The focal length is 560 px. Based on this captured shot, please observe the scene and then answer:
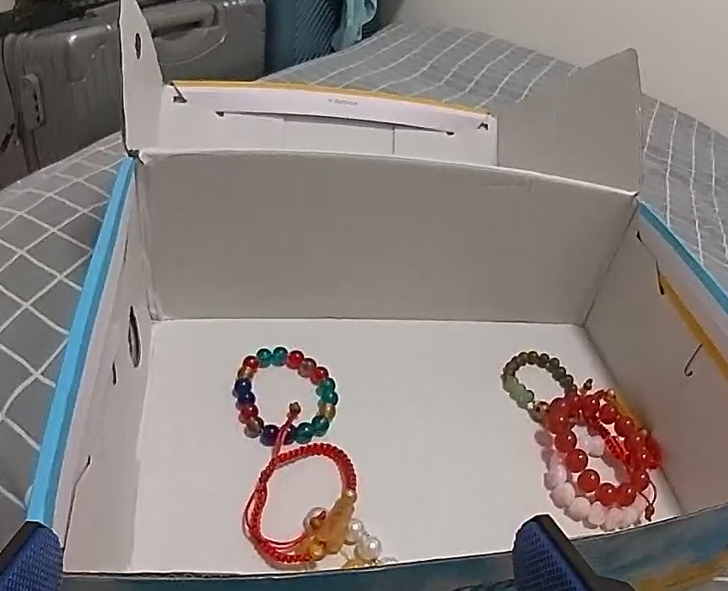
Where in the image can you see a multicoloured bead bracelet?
(284, 392)

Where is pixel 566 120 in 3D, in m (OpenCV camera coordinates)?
(0.181, -0.157, 0.458)

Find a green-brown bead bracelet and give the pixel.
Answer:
(536, 374)

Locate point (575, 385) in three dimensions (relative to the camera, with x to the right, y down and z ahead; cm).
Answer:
(14.5, 5.6, 36.1)

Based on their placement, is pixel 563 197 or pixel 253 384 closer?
pixel 253 384

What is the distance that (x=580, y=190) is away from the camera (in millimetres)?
351

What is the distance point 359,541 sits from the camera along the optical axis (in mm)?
249

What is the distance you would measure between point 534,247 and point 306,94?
27.9cm

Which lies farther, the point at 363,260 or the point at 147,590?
the point at 363,260

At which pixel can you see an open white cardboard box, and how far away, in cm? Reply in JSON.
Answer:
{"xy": [381, 204], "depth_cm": 33.1}

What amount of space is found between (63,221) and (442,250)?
0.300m

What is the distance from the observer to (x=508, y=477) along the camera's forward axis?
0.979 feet

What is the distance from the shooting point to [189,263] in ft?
1.077

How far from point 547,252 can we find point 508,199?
56 millimetres

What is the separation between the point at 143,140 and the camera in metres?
0.329

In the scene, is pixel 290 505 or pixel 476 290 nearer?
pixel 290 505

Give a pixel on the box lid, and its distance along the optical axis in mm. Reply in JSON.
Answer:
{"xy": [326, 122], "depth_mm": 533}

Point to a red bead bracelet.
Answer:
[601,447]

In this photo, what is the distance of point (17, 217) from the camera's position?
41.2 cm

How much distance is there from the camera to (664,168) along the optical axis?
89.3 cm

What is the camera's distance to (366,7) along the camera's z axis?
1133 millimetres
